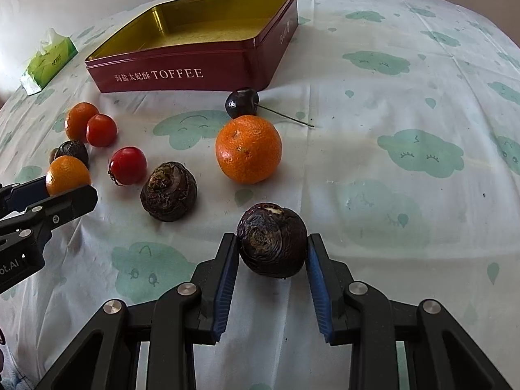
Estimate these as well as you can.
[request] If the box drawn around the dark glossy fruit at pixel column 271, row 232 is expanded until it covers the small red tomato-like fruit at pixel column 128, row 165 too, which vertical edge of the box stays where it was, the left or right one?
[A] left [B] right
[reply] [B]
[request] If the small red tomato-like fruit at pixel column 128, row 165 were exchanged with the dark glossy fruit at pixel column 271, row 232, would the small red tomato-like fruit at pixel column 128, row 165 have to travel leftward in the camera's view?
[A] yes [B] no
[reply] [B]
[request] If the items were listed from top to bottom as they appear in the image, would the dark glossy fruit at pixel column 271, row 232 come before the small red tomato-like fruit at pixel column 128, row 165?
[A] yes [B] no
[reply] [B]
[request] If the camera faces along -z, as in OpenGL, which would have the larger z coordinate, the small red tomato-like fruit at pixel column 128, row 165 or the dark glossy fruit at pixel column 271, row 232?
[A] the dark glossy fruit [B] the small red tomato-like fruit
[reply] [A]
